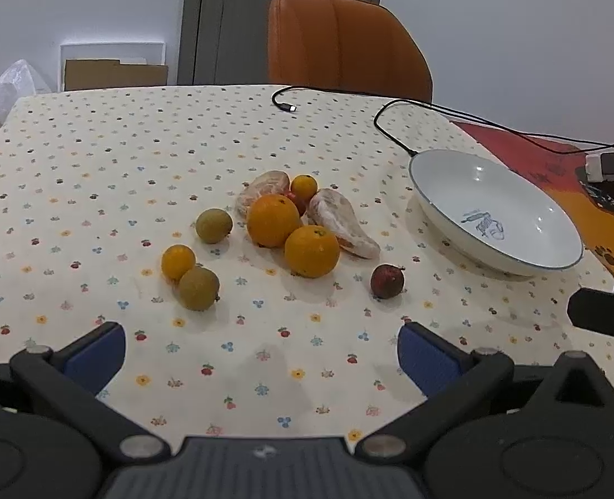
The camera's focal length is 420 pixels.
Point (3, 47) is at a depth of 1.22 meters.
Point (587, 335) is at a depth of 0.31 meters.
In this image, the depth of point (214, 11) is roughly 1.49 meters.
